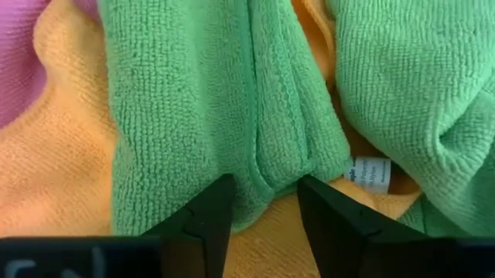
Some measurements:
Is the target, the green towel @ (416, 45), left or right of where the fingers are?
Right.
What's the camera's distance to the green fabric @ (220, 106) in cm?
10.8 cm.
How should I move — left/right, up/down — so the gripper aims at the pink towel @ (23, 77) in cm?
11.2 cm to the left; 4.3 cm up.
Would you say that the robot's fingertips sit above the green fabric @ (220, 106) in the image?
No.
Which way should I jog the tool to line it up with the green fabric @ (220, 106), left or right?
Left.
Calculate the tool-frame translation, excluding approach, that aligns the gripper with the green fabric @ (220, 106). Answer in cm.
2.1 cm to the left; 3.1 cm up.
